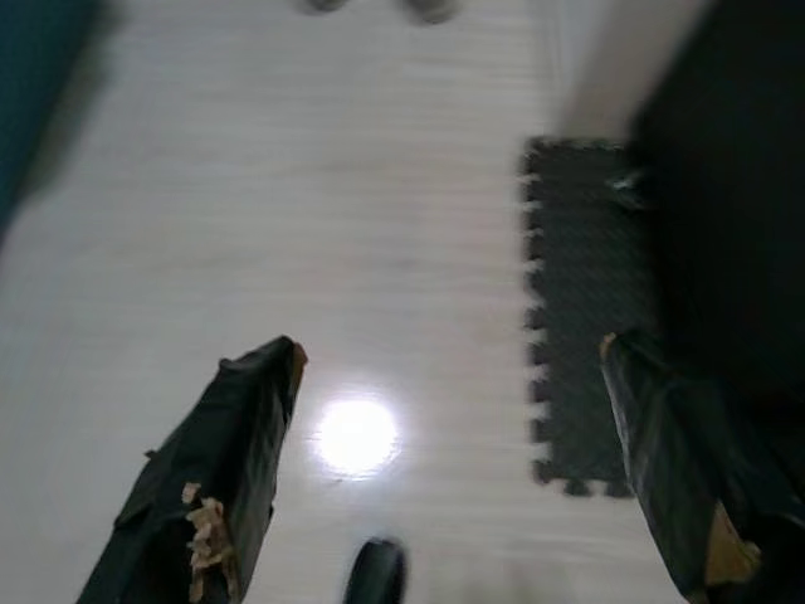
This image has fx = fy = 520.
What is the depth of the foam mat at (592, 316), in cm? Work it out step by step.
Physical size ≈ 18.2 cm
Edges: (523, 319), (654, 315)
Size in pixels = √((654 − 523)² + (319 − 315)²) = 131 px
Distance = focal length × physical size / size in pixels = 520 × 18.2 / 131 = 72.2 cm
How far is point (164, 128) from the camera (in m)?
0.896
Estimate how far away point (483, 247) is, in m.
0.792
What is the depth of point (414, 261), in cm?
79.0
